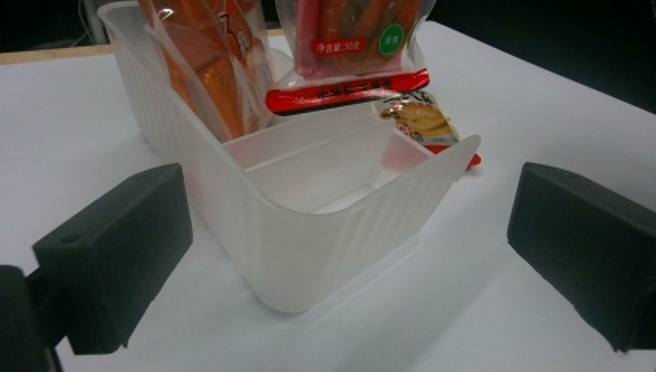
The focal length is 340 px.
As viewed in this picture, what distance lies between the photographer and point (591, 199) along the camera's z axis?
6.2 centimetres

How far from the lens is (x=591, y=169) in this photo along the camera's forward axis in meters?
0.350

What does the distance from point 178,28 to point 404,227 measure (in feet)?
0.524

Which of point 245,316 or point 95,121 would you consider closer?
point 245,316

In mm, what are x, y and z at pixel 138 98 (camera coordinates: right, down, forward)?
(-131, -61, 231)

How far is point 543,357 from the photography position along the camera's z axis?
0.615 ft

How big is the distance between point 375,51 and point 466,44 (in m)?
0.524

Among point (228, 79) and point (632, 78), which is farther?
point (632, 78)

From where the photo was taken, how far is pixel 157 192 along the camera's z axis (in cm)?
7.4

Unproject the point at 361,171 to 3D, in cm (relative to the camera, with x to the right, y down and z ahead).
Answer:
(2.5, -1.1, 25.1)

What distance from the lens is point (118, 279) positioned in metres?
0.062

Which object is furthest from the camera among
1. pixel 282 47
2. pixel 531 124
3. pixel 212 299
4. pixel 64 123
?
pixel 282 47

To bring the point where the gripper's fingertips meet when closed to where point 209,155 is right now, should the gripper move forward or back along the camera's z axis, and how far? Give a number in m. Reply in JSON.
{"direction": "forward", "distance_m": 0.034}

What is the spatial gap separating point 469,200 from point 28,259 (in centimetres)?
30.0

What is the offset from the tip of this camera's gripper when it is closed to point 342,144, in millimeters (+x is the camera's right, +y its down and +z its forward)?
(5, -21, 105)

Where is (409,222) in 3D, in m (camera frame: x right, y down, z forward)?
(0.047, 0.021, 0.194)

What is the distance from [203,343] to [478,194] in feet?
0.778

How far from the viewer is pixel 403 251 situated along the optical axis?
22.7 cm

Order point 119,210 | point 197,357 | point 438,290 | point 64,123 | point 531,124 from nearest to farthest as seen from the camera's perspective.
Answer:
1. point 119,210
2. point 197,357
3. point 438,290
4. point 64,123
5. point 531,124

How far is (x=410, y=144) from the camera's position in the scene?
233 millimetres

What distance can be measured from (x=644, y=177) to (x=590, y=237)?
1.341 feet

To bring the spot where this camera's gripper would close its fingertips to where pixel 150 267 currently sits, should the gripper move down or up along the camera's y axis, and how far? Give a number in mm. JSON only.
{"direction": "down", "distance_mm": 22}

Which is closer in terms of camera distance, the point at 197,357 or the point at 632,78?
the point at 197,357

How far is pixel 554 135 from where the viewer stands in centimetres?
39.5

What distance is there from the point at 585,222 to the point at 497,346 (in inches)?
6.20

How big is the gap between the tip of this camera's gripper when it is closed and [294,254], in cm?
4.5

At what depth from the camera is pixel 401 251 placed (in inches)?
8.94
